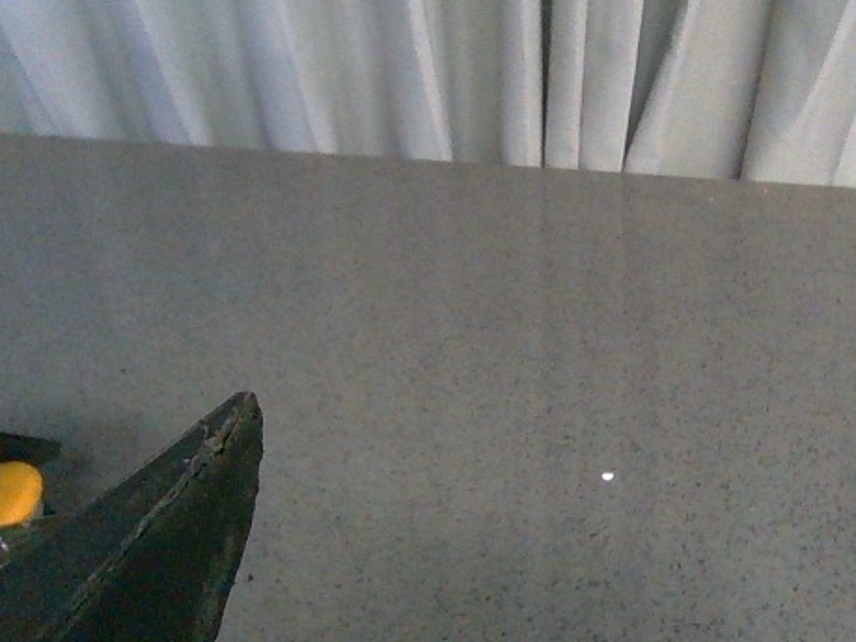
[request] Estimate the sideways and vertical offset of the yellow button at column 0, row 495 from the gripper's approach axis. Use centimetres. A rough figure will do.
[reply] Left 21 centimetres; down 16 centimetres
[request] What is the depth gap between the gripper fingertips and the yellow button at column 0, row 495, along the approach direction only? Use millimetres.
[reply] 128 millimetres
